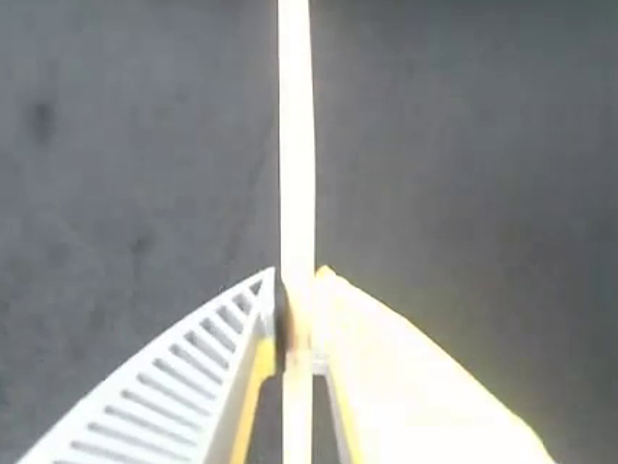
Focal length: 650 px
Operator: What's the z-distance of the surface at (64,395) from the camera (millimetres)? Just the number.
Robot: 266
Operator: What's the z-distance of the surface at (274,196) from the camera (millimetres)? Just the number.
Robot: 279
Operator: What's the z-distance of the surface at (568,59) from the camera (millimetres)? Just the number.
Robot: 294
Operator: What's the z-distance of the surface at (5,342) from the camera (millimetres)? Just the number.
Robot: 267
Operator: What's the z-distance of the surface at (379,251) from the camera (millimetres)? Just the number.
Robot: 279
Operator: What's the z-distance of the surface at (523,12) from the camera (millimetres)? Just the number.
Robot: 294
